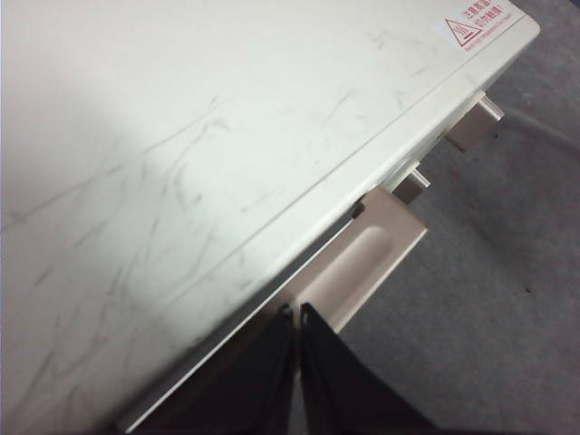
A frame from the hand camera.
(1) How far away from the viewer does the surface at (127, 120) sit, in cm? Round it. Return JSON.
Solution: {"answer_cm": 13}
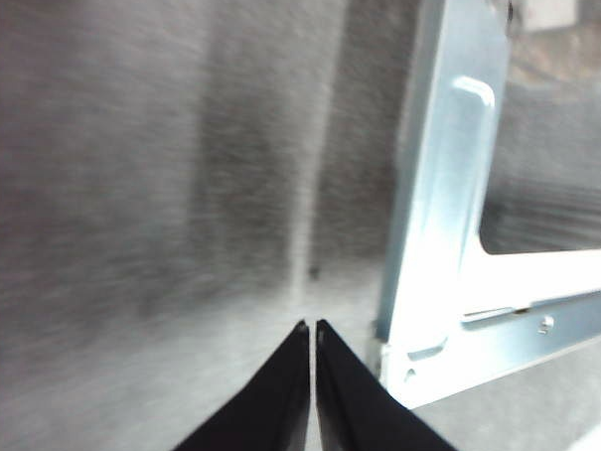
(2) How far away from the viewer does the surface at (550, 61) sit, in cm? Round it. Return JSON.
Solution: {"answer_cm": 21}
